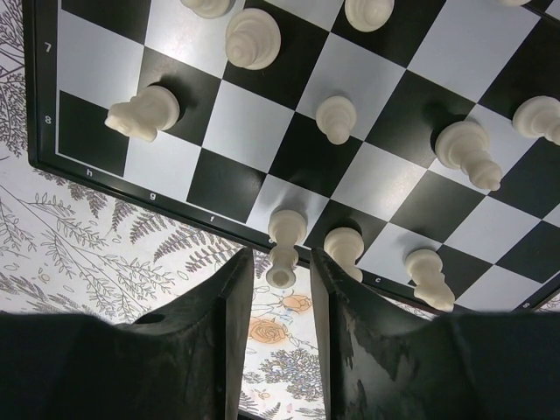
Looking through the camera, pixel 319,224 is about 17 centimetres away.
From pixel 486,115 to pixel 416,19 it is 5 centimetres.
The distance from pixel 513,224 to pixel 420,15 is 11 centimetres.
